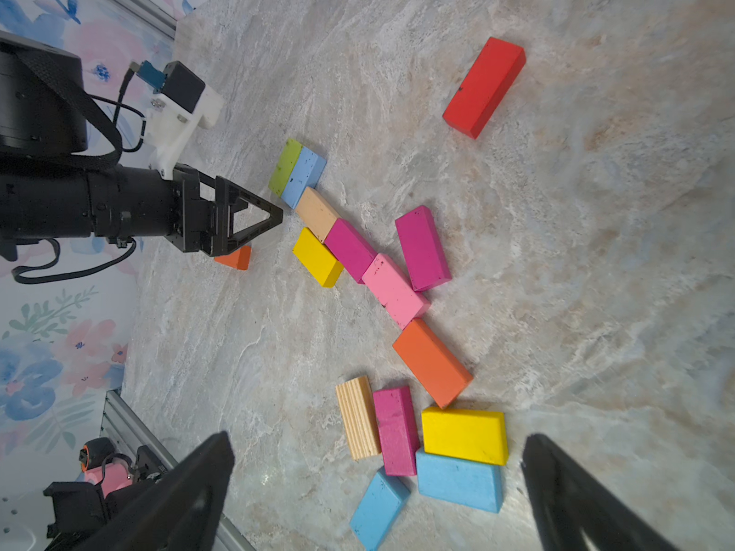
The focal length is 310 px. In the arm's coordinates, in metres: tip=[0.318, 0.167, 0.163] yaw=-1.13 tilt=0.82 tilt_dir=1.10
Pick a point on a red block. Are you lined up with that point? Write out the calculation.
Red block: pixel (499, 64)
Spot straight below the gripper: (502, 381)
Offset right in the picture ≈ 0.014 m
Offset up in the picture ≈ 0.217 m
Picture right, in the arm's axes = (cos(yaw), sin(yaw)) = (cos(-1.13), sin(-1.13)) = (0.427, -0.904)
Picture up, in the arm's axes = (-sin(yaw), cos(yaw)) = (0.904, 0.427)
Move = offset right * picture right + offset up * picture up = 0.014 * (0.427, -0.904) + 0.217 * (0.904, 0.427) = (0.202, 0.080) m
Target = tip + move = (0.318, 0.167) + (0.202, 0.080) = (0.520, 0.247) m
Distance to move = sqrt(0.202^2 + 0.080^2) = 0.217 m
Lined up (within 0.02 m)? 0.217 >= 0.02, so no
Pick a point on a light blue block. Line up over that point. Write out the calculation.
Light blue block: pixel (459, 480)
Spot straight below the gripper: (502, 381)
Offset right in the picture ≈ -0.029 m
Offset up in the picture ≈ -0.064 m
Picture right, in the arm's axes = (cos(yaw), sin(yaw)) = (cos(-1.13), sin(-1.13)) = (0.427, -0.904)
Picture up, in the arm's axes = (-sin(yaw), cos(yaw)) = (0.904, 0.427)
Move = offset right * picture right + offset up * picture up = -0.029 * (0.427, -0.904) + (-0.064) * (0.904, 0.427) = (-0.070, -0.001) m
Target = tip + move = (0.318, 0.167) + (-0.070, -0.001) = (0.248, 0.166) m
Distance to move = sqrt((-0.070)^2 + (-0.001)^2) = 0.070 m
Lined up before the move (within 0.02 m)? 0.070 >= 0.02, so no
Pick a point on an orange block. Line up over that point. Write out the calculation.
Orange block: pixel (443, 375)
Spot straight below the gripper: (502, 381)
Offset right in the picture ≈ -0.038 m
Offset up in the picture ≈ 0.002 m
Picture right, in the arm's axes = (cos(yaw), sin(yaw)) = (cos(-1.13), sin(-1.13)) = (0.427, -0.904)
Picture up, in the arm's axes = (-sin(yaw), cos(yaw)) = (0.904, 0.427)
Move = offset right * picture right + offset up * picture up = -0.038 * (0.427, -0.904) + 0.002 * (0.904, 0.427) = (-0.014, 0.035) m
Target = tip + move = (0.318, 0.167) + (-0.014, 0.035) = (0.304, 0.202) m
Distance to move = sqrt((-0.014)^2 + 0.035^2) = 0.038 m
Lined up before the move (within 0.02 m)? 0.038 >= 0.02, so no
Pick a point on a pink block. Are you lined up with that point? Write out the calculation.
Pink block: pixel (416, 226)
Spot straight below the gripper: (502, 381)
Offset right in the picture ≈ -0.058 m
Offset up in the picture ≈ 0.113 m
Picture right, in the arm's axes = (cos(yaw), sin(yaw)) = (cos(-1.13), sin(-1.13)) = (0.427, -0.904)
Picture up, in the arm's axes = (-sin(yaw), cos(yaw)) = (0.904, 0.427)
Move = offset right * picture right + offset up * picture up = -0.058 * (0.427, -0.904) + 0.113 * (0.904, 0.427) = (0.077, 0.101) m
Target = tip + move = (0.318, 0.167) + (0.077, 0.101) = (0.395, 0.268) m
Distance to move = sqrt(0.077^2 + 0.101^2) = 0.127 m
Lined up (within 0.02 m)? 0.127 >= 0.02, so no
